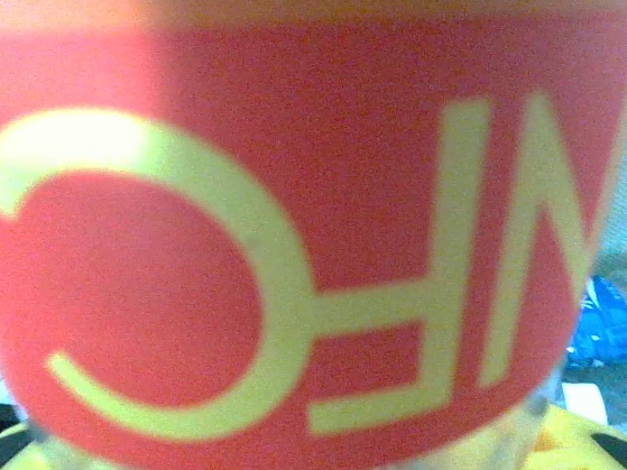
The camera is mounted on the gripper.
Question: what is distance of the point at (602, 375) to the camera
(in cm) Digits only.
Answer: 32.9

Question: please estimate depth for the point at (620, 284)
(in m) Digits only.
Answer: 0.309

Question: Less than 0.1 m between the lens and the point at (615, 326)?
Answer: nope

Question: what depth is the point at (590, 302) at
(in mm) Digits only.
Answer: 305

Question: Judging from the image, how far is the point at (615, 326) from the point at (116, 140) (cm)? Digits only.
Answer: 34.3

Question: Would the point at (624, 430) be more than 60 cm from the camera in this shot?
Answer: nope

